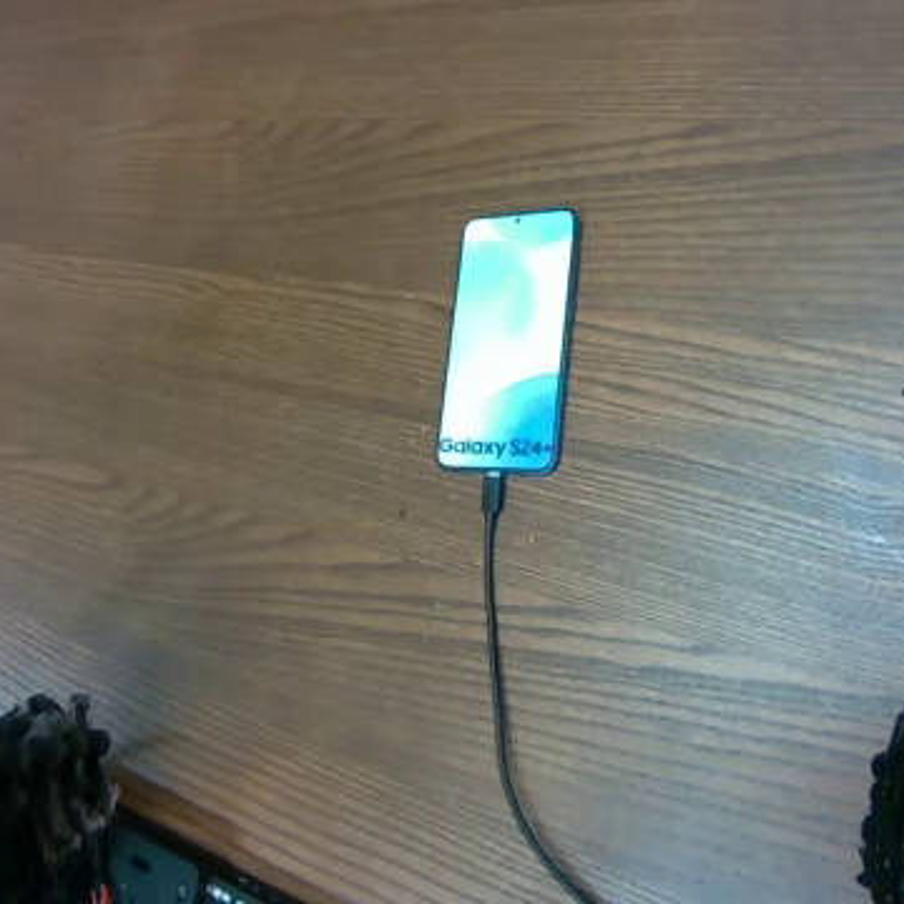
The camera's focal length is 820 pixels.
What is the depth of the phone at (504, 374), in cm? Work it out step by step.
Physical size ≈ 15.8 cm
Opposite edges: (496, 471), (520, 214)
Size in the image = sqrt((520 - 496)^2 + (471 - 214)^2) = 258 px
Distance = focal length * physical size / size in the image = 820 * 15.8 / 258 = 50.2 cm
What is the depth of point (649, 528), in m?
0.434
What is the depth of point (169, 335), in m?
0.606
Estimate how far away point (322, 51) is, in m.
0.603
